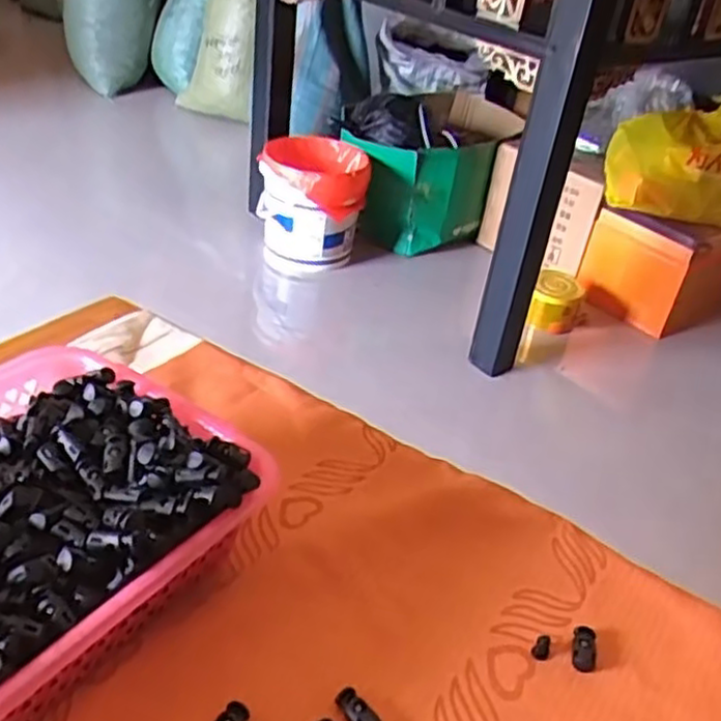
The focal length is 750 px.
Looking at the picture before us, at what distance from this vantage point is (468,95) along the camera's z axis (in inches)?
91.37

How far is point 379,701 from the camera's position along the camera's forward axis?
1.374 feet

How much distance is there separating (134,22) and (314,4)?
1155 millimetres

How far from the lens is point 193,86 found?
258.3cm

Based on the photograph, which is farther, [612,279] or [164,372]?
[612,279]

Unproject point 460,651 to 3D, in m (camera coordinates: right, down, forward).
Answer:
(0.060, 0.176, 0.455)

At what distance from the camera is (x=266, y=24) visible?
1.668m

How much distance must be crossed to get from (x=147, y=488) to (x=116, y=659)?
0.094 m

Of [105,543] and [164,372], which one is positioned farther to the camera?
[164,372]

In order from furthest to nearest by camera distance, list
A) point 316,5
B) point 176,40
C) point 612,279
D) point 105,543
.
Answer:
1. point 176,40
2. point 612,279
3. point 316,5
4. point 105,543

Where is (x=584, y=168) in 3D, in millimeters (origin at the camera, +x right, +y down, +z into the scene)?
(557, -477, 1866)

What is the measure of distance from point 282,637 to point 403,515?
0.438ft

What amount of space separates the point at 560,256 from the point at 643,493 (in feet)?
2.191

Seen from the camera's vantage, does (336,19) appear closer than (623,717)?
No

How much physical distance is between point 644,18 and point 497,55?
317 mm

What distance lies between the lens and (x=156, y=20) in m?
2.618

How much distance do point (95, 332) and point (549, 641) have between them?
0.464 metres

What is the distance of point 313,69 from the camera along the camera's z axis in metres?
1.994

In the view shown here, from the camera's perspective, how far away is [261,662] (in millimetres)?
426

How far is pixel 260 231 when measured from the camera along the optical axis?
6.306 feet

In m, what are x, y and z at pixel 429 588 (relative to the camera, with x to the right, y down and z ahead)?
(0.045, 0.149, 0.490)

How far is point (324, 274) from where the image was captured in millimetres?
1901

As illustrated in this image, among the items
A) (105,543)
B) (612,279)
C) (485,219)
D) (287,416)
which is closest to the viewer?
(105,543)
